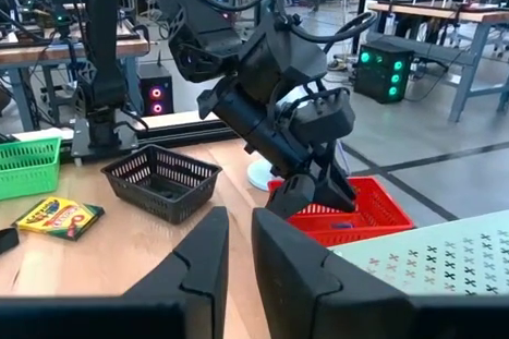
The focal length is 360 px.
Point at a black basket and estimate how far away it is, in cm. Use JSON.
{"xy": [161, 180], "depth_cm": 60.8}
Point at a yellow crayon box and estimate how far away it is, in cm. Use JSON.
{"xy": [60, 218], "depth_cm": 50.5}
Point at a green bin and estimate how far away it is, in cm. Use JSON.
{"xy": [28, 168], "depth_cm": 55.1}
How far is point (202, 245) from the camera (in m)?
0.077
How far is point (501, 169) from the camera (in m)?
2.271
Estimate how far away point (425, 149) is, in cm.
253.4
